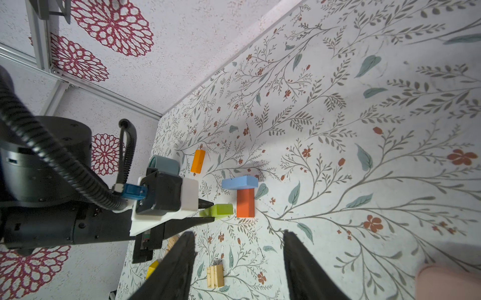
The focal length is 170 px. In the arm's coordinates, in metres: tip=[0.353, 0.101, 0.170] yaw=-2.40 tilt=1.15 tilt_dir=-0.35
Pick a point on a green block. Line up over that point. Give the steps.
Green block: at (219, 210)
Where the gripper would land: (335, 238)
Offset right in the picture ≈ -0.127 m
Offset up in the picture ≈ 0.034 m
Picture right, in the arm's axes = (cos(yaw), sin(yaw)) = (cos(-2.40), sin(-2.40)) = (-0.737, -0.675)
Picture up, in the arm's axes = (-sin(yaw), cos(yaw)) = (0.675, -0.737)
Move = offset right · picture right + offset up · picture up = -0.127 · (-0.737, -0.675) + 0.034 · (0.675, -0.737) = (0.117, 0.061) m
New position = tip + move = (0.353, 0.101) + (0.117, 0.061) = (0.470, 0.162) m
Length of the move = √(0.117² + 0.061²) = 0.132 m
Lined up to begin with (within 0.02 m)? 0.132 ≥ 0.02, so no
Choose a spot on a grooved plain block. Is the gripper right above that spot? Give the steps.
Grooved plain block: at (244, 182)
Where the gripper would land: (335, 238)
Offset right in the picture ≈ -0.098 m
Offset up in the picture ≈ 0.072 m
Picture right, in the arm's axes = (cos(yaw), sin(yaw)) = (cos(-2.40), sin(-2.40)) = (-0.737, -0.675)
Picture up, in the arm's axes = (-sin(yaw), cos(yaw)) = (0.675, -0.737)
Move = offset right · picture right + offset up · picture up = -0.098 · (-0.737, -0.675) + 0.072 · (0.675, -0.737) = (0.121, 0.013) m
New position = tip + move = (0.353, 0.101) + (0.121, 0.013) = (0.474, 0.114) m
Length of the move = √(0.121² + 0.013²) = 0.122 m
Lined up (within 0.02 m)? 0.122 ≥ 0.02, so no
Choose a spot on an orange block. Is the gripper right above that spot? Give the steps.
Orange block: at (199, 155)
Where the gripper would land: (335, 238)
Offset right in the picture ≈ -0.282 m
Offset up in the picture ≈ 0.182 m
Picture right, in the arm's axes = (cos(yaw), sin(yaw)) = (cos(-2.40), sin(-2.40)) = (-0.737, -0.675)
Picture up, in the arm's axes = (-sin(yaw), cos(yaw)) = (0.675, -0.737)
Move = offset right · picture right + offset up · picture up = -0.282 · (-0.737, -0.675) + 0.182 · (0.675, -0.737) = (0.331, 0.056) m
New position = tip + move = (0.353, 0.101) + (0.331, 0.056) = (0.684, 0.157) m
Length of the move = √(0.331² + 0.056²) = 0.336 m
Lined up (within 0.02 m)? 0.336 ≥ 0.02, so no
